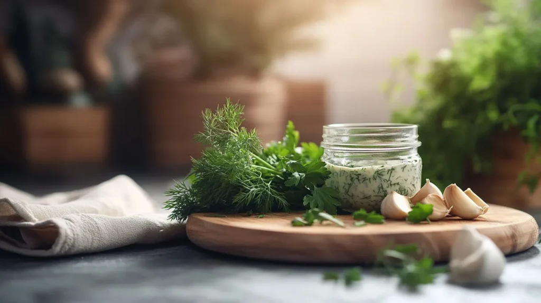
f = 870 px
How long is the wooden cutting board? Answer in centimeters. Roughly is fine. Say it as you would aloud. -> twenty-five centimetres
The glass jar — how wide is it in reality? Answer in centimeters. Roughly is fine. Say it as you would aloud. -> eight centimetres
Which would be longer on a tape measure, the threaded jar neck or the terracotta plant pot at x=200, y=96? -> the terracotta plant pot
